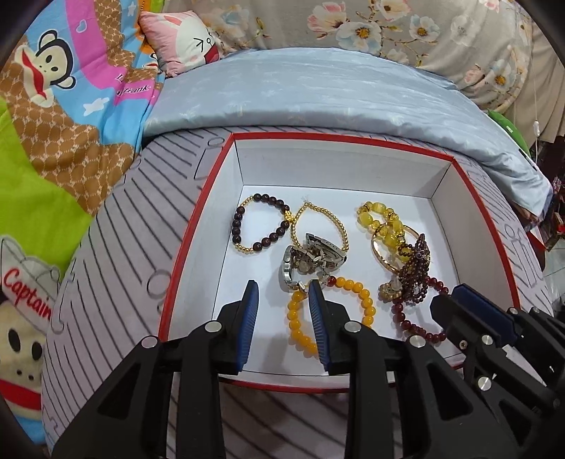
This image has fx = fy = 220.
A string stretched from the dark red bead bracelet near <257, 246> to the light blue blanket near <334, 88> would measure 15.5 inches.
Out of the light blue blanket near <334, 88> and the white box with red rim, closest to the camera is the white box with red rim.
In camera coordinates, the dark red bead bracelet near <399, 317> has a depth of 5.5 inches.
